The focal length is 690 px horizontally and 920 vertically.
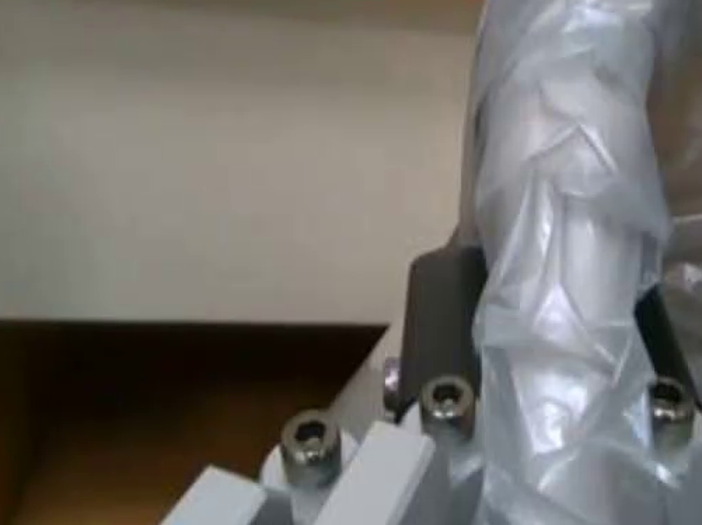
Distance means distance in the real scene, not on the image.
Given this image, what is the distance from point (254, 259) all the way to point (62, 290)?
9.3 cm

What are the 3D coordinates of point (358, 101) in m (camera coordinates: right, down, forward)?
(0.004, -0.056, 0.317)

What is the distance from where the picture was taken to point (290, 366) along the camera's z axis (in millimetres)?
676

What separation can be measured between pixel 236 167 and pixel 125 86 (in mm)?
54

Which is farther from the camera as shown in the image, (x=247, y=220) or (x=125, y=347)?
(x=125, y=347)

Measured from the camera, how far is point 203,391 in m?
0.649

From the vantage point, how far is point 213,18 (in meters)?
0.297

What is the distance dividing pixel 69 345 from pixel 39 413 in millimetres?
76

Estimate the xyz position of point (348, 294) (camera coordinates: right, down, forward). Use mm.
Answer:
(0, 12, 366)

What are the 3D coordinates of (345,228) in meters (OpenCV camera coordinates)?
(-0.002, -0.013, 0.348)

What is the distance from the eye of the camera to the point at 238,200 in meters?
0.339

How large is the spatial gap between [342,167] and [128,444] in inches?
14.23

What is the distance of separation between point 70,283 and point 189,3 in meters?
0.129

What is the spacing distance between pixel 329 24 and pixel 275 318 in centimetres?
12.6

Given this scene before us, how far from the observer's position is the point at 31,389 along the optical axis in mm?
575

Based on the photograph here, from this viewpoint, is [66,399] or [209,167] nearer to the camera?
[209,167]

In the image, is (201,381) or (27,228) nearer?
(27,228)

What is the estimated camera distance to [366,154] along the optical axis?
329 millimetres

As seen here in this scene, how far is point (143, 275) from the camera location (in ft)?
1.170

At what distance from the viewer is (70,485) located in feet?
1.901

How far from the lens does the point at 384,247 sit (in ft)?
1.159
